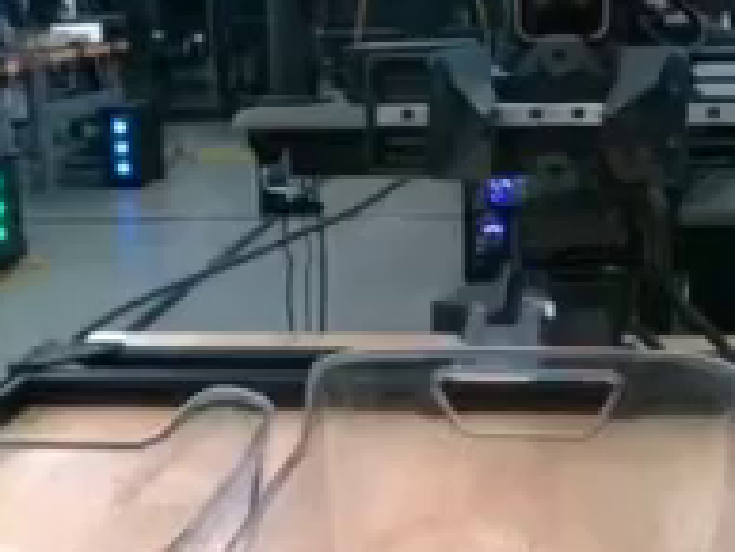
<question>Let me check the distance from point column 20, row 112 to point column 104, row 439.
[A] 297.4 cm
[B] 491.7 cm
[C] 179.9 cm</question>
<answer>[B]</answer>
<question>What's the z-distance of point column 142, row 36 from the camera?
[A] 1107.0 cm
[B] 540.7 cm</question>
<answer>[B]</answer>
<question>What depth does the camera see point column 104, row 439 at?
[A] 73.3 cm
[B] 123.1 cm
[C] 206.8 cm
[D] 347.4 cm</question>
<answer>[A]</answer>
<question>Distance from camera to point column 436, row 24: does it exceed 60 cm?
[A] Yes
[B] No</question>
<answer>[A]</answer>
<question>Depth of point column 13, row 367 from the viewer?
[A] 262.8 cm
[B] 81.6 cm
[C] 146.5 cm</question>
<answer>[B]</answer>
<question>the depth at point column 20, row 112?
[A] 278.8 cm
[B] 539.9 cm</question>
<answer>[B]</answer>
